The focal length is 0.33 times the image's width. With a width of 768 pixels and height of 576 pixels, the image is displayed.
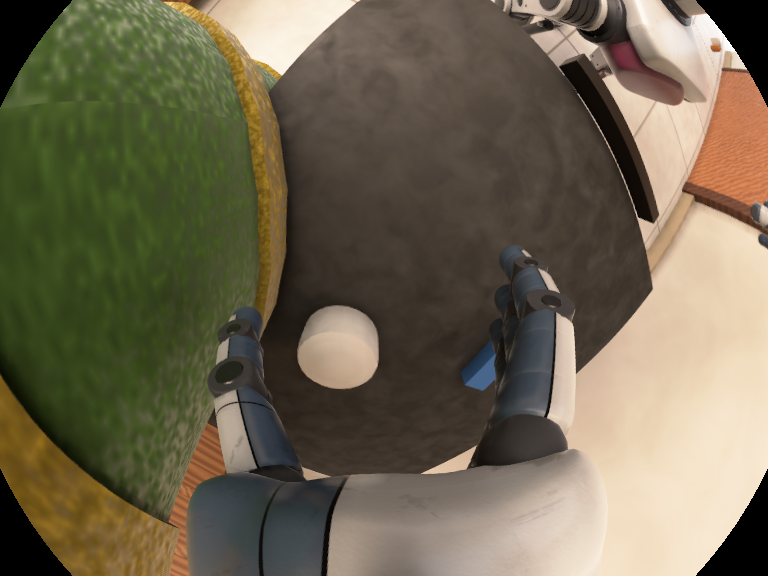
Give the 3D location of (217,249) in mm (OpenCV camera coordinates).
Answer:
(-116, -27, 151)

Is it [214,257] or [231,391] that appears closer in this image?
[231,391]

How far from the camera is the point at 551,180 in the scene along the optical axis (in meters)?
0.261

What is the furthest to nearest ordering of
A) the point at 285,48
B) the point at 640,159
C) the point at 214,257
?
the point at 285,48, the point at 640,159, the point at 214,257

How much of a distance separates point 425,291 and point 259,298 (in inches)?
7.95

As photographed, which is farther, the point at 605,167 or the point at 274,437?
the point at 605,167

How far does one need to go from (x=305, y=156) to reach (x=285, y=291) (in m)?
0.171

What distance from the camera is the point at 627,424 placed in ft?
1.895

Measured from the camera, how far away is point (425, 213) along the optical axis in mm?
281

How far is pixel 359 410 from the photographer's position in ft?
1.440

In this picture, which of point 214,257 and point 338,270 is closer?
point 214,257

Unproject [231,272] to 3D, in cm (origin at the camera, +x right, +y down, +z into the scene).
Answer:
(-12.0, -1.2, 17.7)

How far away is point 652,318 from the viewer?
0.693 meters

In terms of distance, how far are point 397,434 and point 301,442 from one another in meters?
0.227

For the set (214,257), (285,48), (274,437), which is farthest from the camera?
(285,48)

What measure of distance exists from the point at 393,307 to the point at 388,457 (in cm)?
44.7

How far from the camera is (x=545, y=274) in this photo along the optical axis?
0.290 ft

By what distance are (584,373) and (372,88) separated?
1322 millimetres

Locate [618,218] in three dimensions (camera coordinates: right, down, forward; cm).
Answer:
(38.2, -11.3, 28.1)

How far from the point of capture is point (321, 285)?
31.8cm

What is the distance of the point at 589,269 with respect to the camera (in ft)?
1.056

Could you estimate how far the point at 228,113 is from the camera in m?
0.141

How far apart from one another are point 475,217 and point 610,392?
3.642ft
